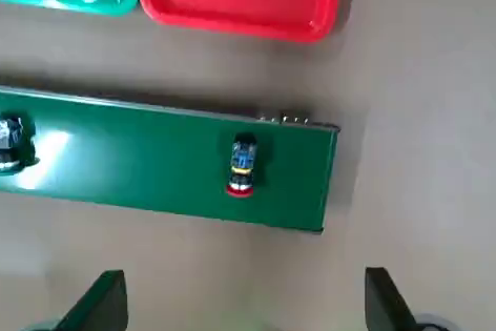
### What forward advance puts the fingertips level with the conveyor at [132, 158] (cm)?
40.7

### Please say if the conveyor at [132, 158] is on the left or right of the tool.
left

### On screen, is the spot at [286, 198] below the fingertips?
no

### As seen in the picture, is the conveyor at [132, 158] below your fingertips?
no

